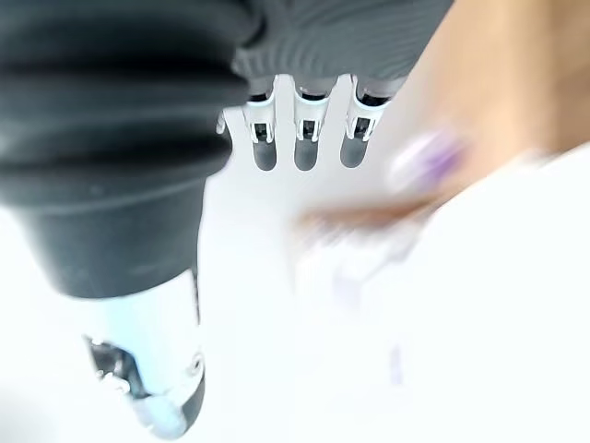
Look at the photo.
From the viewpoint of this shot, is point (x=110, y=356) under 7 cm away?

no

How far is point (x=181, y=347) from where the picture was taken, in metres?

0.09 m

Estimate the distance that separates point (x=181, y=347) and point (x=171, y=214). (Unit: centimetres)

5 cm

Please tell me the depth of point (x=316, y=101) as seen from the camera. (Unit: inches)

6 in

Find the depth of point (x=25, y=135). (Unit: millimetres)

46 mm

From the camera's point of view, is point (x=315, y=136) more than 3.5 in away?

yes

